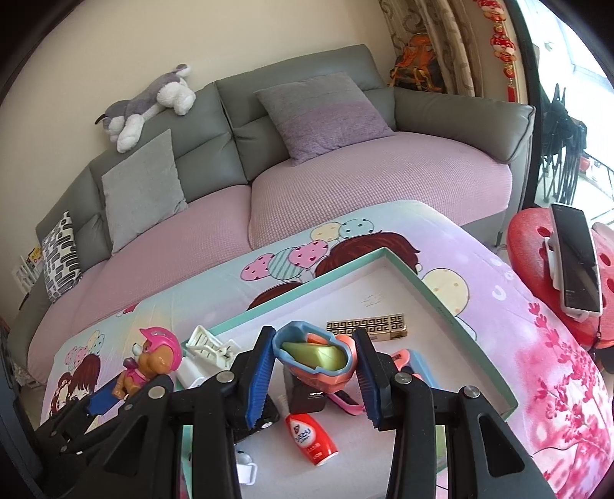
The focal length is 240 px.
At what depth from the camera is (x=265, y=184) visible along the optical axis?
0.72m

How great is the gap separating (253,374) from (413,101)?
3.795 feet

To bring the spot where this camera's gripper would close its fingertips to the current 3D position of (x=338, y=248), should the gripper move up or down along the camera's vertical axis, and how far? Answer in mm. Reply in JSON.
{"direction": "up", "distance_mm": 70}

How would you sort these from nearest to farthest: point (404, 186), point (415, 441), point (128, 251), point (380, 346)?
point (415, 441), point (380, 346), point (404, 186), point (128, 251)

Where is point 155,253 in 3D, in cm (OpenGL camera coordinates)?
(-44.3, 5.0, -56.8)

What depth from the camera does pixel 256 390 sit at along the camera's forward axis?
7.6 centimetres

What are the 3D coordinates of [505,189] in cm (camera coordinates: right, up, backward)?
(60.6, 25.6, -52.0)

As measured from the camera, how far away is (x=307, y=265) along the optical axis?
0.34 m

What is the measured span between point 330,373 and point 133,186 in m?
1.00

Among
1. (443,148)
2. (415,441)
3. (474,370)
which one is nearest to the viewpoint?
(415,441)

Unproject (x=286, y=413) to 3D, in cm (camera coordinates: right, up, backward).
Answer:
(-2.4, -13.6, -19.7)

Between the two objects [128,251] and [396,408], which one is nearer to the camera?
[396,408]

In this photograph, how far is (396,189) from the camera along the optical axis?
1.581 feet

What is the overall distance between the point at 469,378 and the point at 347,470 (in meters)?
0.14

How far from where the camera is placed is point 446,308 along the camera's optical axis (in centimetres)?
19.6

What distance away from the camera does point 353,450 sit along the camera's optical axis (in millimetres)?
157

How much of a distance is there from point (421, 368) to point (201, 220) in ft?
2.18

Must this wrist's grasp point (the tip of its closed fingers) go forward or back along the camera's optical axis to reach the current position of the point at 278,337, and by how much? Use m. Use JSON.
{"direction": "back", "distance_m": 0.023}

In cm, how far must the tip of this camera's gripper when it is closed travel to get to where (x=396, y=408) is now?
7.0

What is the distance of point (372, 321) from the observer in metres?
0.23

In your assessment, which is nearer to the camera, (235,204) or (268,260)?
(268,260)

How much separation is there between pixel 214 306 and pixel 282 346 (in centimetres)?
27.0

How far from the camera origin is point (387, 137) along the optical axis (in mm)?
743

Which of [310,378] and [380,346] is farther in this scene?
[380,346]

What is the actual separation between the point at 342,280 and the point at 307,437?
181 millimetres

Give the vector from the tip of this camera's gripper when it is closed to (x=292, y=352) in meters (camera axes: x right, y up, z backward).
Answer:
(-0.010, 0.000, 0.028)

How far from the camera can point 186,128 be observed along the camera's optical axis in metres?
0.79
